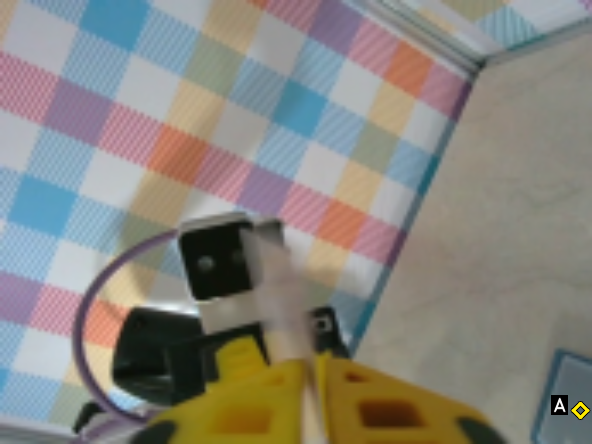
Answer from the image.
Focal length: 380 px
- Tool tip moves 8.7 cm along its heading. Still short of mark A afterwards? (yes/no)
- yes
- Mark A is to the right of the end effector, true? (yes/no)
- yes
